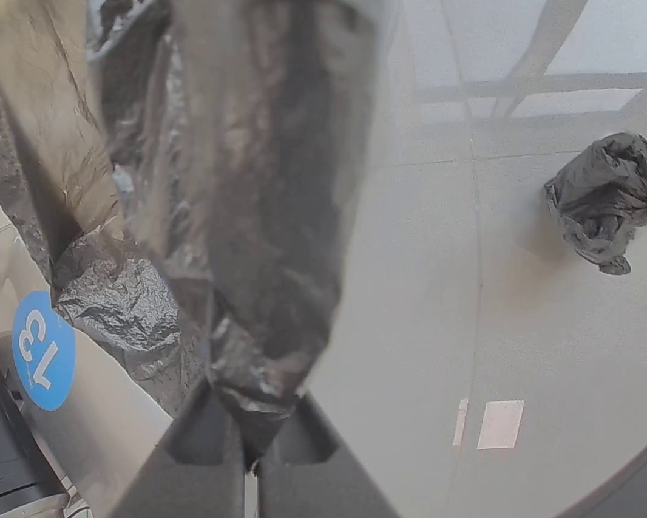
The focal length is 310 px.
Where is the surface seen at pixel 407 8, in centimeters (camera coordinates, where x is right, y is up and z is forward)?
(13.6, 32.6, 34.5)

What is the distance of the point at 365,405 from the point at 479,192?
0.294 m

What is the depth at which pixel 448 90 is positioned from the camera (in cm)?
35.1

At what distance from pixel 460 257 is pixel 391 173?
12.8cm

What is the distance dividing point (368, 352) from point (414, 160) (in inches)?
9.55

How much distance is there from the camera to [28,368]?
0.636 feet

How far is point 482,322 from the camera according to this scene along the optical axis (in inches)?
14.42

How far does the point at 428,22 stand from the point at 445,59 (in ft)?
0.194

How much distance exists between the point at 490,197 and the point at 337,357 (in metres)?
0.272

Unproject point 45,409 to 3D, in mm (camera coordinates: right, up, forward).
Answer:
(-215, -143, 191)

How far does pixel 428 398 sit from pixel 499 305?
137mm

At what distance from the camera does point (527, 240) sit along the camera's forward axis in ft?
1.136

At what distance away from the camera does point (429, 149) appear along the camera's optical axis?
0.366 m

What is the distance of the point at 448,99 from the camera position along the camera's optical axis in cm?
35.3

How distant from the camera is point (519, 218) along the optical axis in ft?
1.135

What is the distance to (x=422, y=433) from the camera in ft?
1.278

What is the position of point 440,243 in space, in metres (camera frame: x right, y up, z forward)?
(0.138, 0.015, 0.372)

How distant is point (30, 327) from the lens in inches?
7.66
